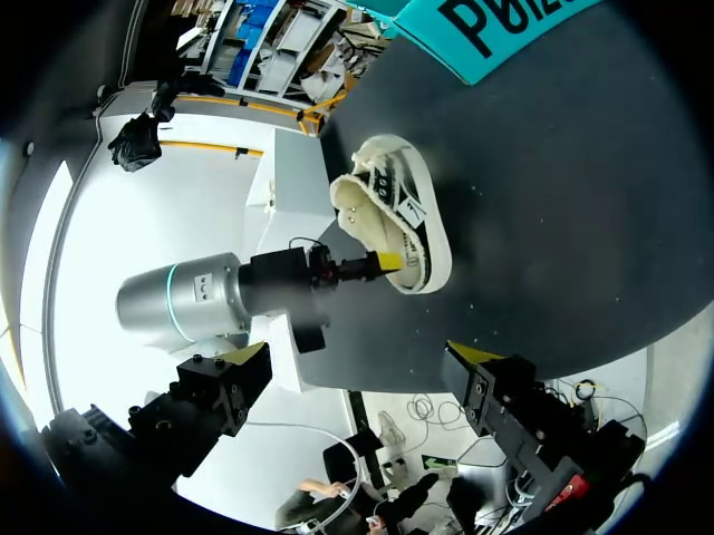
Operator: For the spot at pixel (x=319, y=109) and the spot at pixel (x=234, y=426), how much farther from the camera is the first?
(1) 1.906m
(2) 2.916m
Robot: 1
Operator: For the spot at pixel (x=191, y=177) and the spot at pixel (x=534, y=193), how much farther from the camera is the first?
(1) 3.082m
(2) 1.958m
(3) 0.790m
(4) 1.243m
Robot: 4
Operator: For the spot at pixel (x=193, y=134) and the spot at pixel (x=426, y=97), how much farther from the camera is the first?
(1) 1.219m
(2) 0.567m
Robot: 1
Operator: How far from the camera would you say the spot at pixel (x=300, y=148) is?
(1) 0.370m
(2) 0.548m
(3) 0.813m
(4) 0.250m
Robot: 2
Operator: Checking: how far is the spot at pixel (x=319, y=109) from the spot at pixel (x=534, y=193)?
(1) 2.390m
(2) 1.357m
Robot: 1
